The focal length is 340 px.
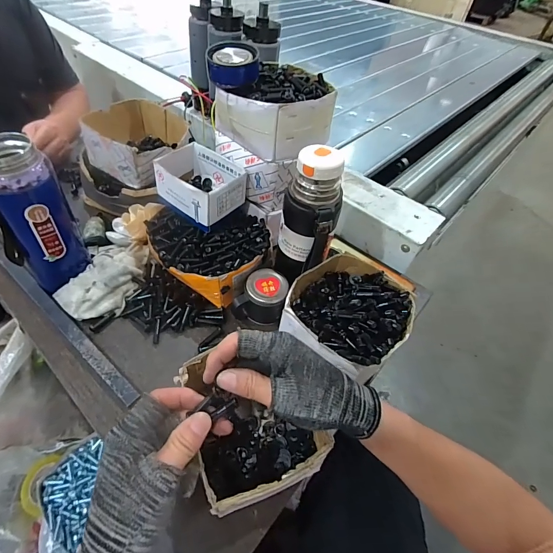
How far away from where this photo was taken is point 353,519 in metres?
0.535

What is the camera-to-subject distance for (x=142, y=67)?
0.934 metres

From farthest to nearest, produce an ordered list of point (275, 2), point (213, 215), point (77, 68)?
point (275, 2), point (77, 68), point (213, 215)

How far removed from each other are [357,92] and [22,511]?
1.390m

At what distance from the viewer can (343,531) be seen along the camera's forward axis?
532 mm

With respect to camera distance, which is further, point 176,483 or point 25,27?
point 25,27

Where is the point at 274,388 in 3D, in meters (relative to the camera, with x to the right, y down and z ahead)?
(-0.002, 0.092, 0.283)

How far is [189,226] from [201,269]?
2.95 inches

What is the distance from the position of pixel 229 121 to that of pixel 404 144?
0.533 m

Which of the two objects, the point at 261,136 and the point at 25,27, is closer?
the point at 261,136

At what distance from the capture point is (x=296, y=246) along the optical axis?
46.1cm

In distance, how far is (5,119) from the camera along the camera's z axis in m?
0.742

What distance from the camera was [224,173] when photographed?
1.683 ft

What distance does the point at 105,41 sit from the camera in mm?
1043

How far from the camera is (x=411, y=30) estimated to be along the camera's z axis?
1.564 m

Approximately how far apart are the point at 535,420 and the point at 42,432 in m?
1.572

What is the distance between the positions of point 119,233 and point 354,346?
0.431 m

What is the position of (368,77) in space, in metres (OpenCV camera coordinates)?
(0.296, -0.648, 1.069)

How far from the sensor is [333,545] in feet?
1.722

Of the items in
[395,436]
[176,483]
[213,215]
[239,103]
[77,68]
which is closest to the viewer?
[176,483]

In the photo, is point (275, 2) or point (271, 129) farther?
point (275, 2)

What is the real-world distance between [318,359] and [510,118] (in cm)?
105.7

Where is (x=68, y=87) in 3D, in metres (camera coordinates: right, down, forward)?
(-0.555, -0.503, 0.835)
